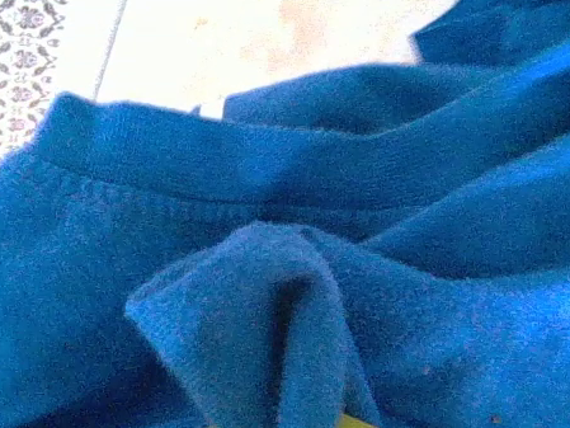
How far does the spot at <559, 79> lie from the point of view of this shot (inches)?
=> about 5.4in
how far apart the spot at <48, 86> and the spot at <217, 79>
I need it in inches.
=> about 13.6in
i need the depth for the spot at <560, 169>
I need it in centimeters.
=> about 12.6cm
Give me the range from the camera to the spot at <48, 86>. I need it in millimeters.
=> about 600mm
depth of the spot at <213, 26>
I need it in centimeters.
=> about 35.1cm
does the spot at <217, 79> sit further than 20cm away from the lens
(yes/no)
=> yes
